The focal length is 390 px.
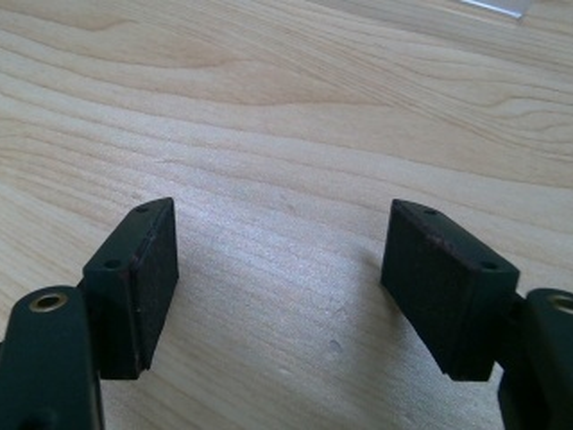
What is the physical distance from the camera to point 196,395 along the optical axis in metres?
0.091

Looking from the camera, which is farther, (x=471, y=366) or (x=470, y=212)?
(x=470, y=212)

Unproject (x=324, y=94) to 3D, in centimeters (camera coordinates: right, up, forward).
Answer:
(1.4, 4.4, 14.2)

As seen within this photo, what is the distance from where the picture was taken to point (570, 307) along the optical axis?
0.225ft

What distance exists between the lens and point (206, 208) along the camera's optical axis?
0.115m

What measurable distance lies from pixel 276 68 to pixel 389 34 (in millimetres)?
51

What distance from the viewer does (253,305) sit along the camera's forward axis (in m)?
0.103

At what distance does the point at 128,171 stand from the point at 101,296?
68 millimetres

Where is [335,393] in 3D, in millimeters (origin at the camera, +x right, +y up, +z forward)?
(12, -43, 94)

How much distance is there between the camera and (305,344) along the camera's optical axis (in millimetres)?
99

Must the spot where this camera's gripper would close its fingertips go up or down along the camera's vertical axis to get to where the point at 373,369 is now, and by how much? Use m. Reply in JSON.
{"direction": "down", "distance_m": 0.030}

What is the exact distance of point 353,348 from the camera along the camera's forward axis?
0.328 ft

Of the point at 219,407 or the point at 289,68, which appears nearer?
the point at 219,407

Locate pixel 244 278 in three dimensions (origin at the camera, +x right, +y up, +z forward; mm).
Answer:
(-12, -17, 106)

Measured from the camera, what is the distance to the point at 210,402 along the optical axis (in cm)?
9.0

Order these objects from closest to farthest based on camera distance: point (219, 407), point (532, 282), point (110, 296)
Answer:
point (110, 296) → point (219, 407) → point (532, 282)

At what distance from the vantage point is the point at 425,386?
0.097 meters

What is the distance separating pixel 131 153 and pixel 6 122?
0.156 feet

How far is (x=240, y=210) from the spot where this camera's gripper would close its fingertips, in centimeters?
1.6

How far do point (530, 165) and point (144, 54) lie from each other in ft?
0.466

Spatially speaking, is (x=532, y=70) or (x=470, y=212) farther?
(x=532, y=70)

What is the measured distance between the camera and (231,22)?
0.519ft

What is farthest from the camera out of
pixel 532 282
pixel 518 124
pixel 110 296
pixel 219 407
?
pixel 518 124

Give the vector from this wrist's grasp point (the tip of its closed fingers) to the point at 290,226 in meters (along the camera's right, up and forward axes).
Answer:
(0.003, 0.005, 0.002)

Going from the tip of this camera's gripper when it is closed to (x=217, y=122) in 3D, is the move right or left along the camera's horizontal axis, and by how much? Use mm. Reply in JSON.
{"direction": "left", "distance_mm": 22}

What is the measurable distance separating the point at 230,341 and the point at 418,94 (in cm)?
10.9
